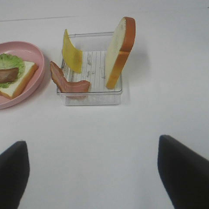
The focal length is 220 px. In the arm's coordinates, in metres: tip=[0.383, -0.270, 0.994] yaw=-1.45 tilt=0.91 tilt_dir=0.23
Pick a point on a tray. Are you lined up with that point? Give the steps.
Tray: pixel (89, 99)
Spot straight below the gripper: (107, 201)
Offset right in the image ≈ -0.027 m
Offset up in the image ≈ 0.189 m
Image right, in the arm's axes = (cos(yaw), sin(yaw)) = (cos(-1.45), sin(-1.45)) = (0.121, -0.993)
Image up, in the arm's axes = (-sin(yaw), cos(yaw)) = (0.993, 0.121)
Move = offset right × image right + offset up × image up = -0.027 × (0.121, -0.993) + 0.189 × (0.993, 0.121) = (0.184, 0.050) m
Target = tip + move = (0.383, -0.270) + (0.184, 0.050) = (0.567, -0.220) m
Length of the move = √(0.184² + 0.050²) = 0.191 m
Lined up (within 0.02 m)? 0.191 ≥ 0.02, so no
